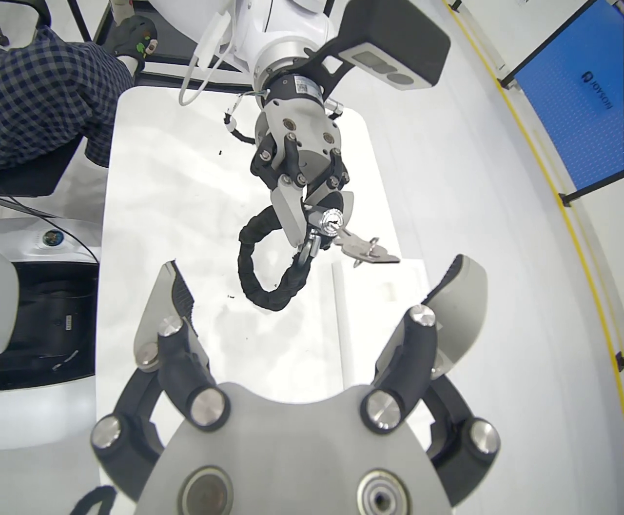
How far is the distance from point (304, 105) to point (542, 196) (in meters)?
2.832

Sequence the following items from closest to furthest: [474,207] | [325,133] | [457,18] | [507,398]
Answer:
[325,133] < [507,398] < [474,207] < [457,18]

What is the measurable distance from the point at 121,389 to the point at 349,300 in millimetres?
396

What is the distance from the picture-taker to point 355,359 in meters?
0.418

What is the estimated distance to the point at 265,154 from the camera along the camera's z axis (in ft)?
0.583

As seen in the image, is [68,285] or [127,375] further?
[68,285]

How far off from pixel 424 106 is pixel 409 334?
7.676ft

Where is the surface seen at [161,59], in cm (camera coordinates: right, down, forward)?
(-51.7, -67.5, 77.9)

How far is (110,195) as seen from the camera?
16.08 inches

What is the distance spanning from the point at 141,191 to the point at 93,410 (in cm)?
53.2

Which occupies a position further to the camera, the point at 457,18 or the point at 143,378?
the point at 457,18

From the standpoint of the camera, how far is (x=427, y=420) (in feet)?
1.454

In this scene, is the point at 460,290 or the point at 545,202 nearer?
the point at 460,290

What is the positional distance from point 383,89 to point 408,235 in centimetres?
122.7

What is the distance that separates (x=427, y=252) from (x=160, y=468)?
1529mm

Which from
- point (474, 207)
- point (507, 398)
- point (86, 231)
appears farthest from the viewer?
point (474, 207)

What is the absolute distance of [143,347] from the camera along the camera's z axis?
0.243 ft

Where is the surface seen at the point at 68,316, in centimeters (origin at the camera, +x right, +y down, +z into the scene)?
(-66.1, 18.8, 60.2)

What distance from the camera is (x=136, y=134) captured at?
45.4 centimetres

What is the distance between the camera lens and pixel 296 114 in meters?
0.198

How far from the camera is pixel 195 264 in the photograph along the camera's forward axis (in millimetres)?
419

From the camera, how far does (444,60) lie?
140 millimetres

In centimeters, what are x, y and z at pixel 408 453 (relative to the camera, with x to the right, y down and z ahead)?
(2.4, 4.7, 5.0)
